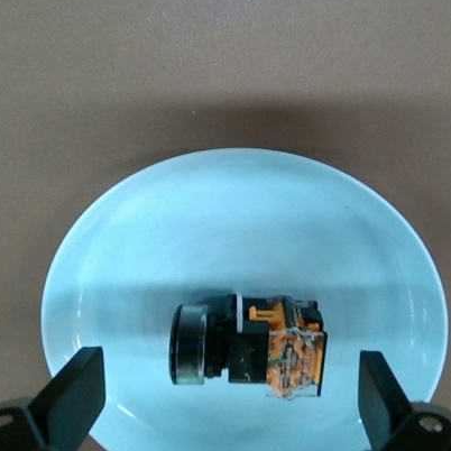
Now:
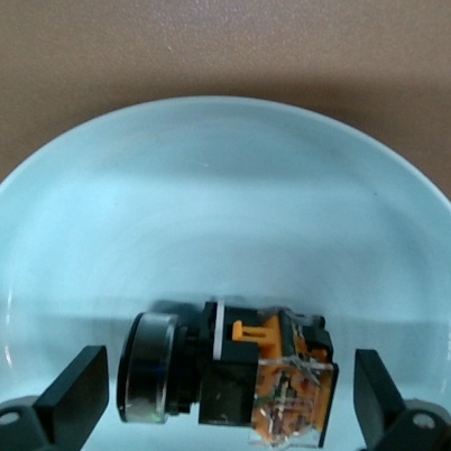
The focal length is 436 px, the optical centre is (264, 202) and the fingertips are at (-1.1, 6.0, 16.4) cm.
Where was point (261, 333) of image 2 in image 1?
[270, 314]
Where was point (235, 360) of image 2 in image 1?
[253, 333]
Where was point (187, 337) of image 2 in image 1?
[216, 320]
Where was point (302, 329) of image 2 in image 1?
[300, 310]
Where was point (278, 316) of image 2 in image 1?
[282, 302]
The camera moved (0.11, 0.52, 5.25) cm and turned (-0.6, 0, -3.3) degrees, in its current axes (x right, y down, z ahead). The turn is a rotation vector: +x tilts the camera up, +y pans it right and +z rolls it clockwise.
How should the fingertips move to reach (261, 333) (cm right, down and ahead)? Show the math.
Same point in image 1: (270, 314)
Lens distortion: small
Corrected for the turn = (270, 314) rotated by (0.6, 0, 3.3) degrees = (264, 309)
Shift in y = 309 - 333 = -24 px
Pixels from centre = 309 - 202 = 107 px
Depth = (focal length * move down - pixels from centre * move ahead) / shift = (436 * 0.52 - 107 * 5.25) / (-24) = (226.72 - 561.75) / (-24) = -335.03 / (-24) = 14.0 cm
Right of the camera = (x - centre x) * depth / focal length = (261 - 264) * 14.0 / 436 = -0.1 cm
Down from the camera = (y - centre y) * depth / focal length = (333 - 202) * 14.0 / 436 = 4.2 cm
From the fingertips = (right, down, depth) - fingertips = (-0.1, 4.2, 14.0) - (-1.1, 6.0, 16.4) = (1.0, -1.8, -2.4) cm
Between the fingers? no
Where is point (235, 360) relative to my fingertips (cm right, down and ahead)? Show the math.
Same point in image 1: (253, 333)
Lens distortion: small
Corrected for the turn = (253, 333) rotated by (0.6, 0, 3.3) degrees = (246, 327)
Shift in y = 327 - 360 = -33 px
Pixels from centre = 327 - 202 = 125 px
Depth = (focal length * move down - pixels from centre * move ahead) / shift = (436 * 0.52 - 125 * 5.25) / (-33) = (226.72 - 656.25) / (-33) = -429.53 / (-33) = 13.0 cm
Right of the camera = (x - centre x) * depth / focal length = (235 - 264) * 13.0 / 436 = -0.9 cm
Down from the camera = (y - centre y) * depth / focal length = (360 - 202) * 13.0 / 436 = 4.7 cm
From the fingertips = (right, down, depth) - fingertips = (-0.9, 4.7, 13.0) - (-1.1, 6.0, 16.4) = (0.2, -1.3, -3.4) cm
Between the fingers? maybe
